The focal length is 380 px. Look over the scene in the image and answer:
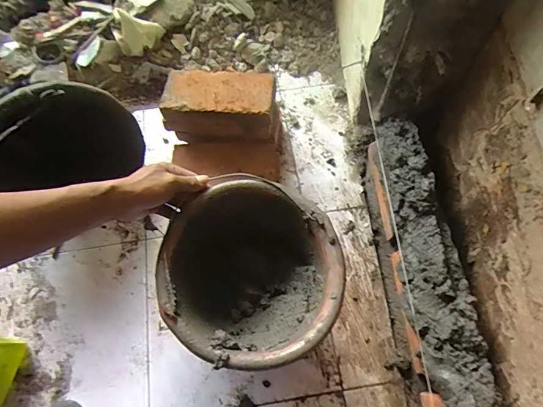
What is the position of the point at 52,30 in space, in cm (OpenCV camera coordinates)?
(-46.0, -36.3, 79.5)

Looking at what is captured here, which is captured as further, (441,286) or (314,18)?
(314,18)

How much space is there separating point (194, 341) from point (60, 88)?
1.350 ft

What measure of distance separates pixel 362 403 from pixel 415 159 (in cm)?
39.5

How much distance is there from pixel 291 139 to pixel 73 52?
1.658 feet

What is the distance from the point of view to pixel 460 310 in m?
0.530

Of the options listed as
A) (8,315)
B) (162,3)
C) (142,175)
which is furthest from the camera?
(162,3)

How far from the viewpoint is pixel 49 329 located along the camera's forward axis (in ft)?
2.097

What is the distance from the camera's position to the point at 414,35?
54.8 centimetres

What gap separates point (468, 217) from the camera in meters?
0.606

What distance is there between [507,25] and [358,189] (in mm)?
344

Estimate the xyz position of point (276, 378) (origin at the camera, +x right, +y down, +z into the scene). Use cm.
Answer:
(0.7, 27.8, 60.1)

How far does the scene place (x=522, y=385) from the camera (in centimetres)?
49.6

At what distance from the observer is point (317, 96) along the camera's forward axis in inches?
32.63

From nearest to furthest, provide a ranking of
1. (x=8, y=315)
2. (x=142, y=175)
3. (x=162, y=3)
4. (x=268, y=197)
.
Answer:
(x=142, y=175) → (x=268, y=197) → (x=8, y=315) → (x=162, y=3)

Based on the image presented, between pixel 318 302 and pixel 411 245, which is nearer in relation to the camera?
pixel 318 302

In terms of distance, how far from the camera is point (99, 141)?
2.335 feet

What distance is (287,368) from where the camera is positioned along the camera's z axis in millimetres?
607

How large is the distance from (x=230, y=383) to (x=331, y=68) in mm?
680

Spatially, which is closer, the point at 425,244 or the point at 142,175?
the point at 142,175

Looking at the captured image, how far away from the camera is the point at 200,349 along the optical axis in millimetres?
467

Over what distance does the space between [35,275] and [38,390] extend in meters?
0.191

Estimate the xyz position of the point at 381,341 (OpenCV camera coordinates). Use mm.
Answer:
(181, 227, 621)
